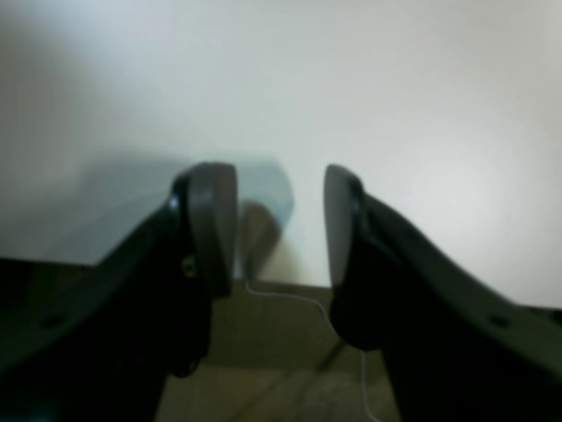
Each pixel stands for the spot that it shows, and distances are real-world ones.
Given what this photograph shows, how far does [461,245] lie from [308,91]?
9.6cm

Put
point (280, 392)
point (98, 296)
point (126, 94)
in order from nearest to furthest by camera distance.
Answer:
1. point (98, 296)
2. point (126, 94)
3. point (280, 392)

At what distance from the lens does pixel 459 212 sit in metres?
0.143

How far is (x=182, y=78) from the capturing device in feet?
0.404

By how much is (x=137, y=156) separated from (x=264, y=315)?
799mm

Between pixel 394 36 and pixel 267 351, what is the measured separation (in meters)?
0.882

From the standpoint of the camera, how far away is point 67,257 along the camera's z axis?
0.130m

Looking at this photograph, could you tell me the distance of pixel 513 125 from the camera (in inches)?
5.53

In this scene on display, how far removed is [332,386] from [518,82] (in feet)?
3.140

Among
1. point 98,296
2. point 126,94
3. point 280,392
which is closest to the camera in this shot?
point 98,296

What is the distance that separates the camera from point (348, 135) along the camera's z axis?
133 millimetres

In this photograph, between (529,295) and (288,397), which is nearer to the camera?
(529,295)

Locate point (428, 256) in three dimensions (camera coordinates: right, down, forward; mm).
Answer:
(33, 10, 71)

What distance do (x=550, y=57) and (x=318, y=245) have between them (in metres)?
0.129

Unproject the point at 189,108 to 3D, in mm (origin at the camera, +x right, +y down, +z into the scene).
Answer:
(-36, -40, 125)

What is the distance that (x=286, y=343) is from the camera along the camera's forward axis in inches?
34.78

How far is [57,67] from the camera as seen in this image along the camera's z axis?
11.8 cm

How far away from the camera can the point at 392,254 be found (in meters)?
0.075

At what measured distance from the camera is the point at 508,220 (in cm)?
14.6

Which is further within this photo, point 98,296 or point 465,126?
point 465,126

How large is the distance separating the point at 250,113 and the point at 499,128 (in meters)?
0.108

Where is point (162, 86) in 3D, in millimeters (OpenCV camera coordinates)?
(-46, -48, 123)

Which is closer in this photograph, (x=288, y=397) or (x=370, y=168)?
(x=370, y=168)
